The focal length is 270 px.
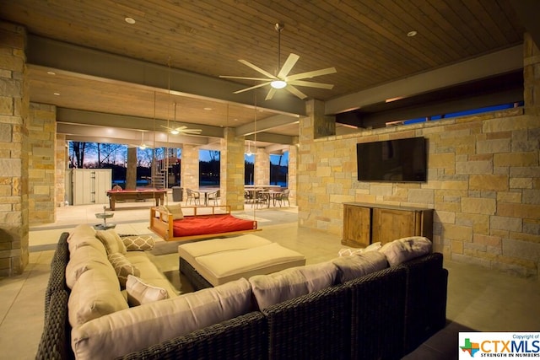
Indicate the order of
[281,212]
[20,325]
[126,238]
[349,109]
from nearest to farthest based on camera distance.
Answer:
[20,325], [126,238], [349,109], [281,212]

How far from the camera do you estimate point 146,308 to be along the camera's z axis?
117 cm

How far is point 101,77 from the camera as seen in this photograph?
4363 mm

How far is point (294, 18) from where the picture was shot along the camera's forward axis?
3402 mm

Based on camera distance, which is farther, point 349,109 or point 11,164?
point 349,109

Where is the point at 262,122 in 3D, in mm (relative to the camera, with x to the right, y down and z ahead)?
(-226, -1809, 8648)

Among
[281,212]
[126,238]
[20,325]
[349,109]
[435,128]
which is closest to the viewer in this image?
[20,325]

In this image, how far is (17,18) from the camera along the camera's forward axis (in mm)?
3406

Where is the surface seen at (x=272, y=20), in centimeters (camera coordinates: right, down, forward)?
(3, -200, 345)

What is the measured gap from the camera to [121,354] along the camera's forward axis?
3.37ft

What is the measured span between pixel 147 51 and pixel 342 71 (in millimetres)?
3337

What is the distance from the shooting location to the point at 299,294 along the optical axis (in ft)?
5.11

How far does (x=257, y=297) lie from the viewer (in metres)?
1.43

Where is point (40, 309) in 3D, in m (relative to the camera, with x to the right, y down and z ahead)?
(-2.21, 1.25, 2.64)

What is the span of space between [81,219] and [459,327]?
855cm

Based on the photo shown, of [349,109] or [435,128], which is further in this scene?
[349,109]

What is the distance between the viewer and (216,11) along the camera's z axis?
325 cm

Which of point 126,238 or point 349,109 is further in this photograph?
point 349,109

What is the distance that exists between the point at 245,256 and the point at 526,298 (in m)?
3.01

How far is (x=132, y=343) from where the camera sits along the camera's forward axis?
1056mm

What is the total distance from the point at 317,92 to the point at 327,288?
17.3 ft

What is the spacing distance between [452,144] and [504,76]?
1.93 metres

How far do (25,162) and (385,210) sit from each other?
5.37 m
